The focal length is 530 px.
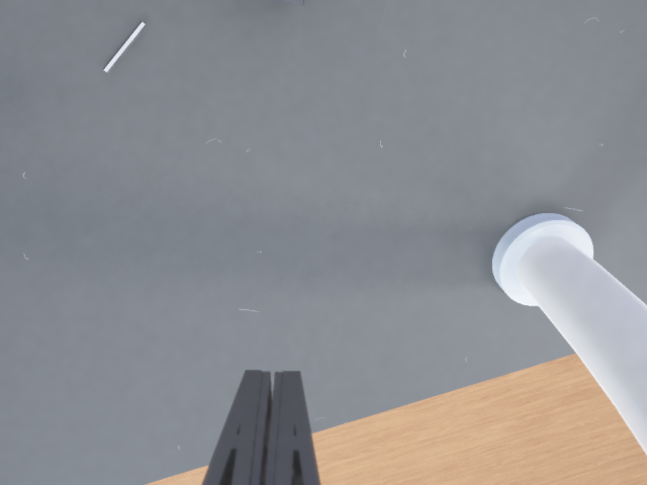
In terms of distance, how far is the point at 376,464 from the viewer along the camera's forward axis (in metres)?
1.707

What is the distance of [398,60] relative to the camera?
419 mm

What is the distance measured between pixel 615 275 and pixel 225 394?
408mm

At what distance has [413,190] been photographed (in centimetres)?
46.8

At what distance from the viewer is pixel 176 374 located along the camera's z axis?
1.702 feet

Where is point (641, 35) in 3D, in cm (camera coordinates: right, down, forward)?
(25.7, -16.7, 43.6)

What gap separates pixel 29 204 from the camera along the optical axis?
42.9 cm

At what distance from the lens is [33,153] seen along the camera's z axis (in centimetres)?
41.2

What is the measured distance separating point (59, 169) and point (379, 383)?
1.198ft

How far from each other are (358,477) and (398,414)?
0.278 metres

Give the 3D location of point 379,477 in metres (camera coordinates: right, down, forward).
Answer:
(0.182, 0.764, 1.734)

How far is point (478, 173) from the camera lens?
46.9 centimetres

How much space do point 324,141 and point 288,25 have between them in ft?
0.306

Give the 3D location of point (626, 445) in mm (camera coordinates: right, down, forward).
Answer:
(1022, 685, 1817)

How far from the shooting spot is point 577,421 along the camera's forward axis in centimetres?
173.9

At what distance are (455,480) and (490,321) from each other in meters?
1.461

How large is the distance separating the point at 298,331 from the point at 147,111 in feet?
0.800

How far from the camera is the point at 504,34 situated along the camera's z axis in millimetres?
421

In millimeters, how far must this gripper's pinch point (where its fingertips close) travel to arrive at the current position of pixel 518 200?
403
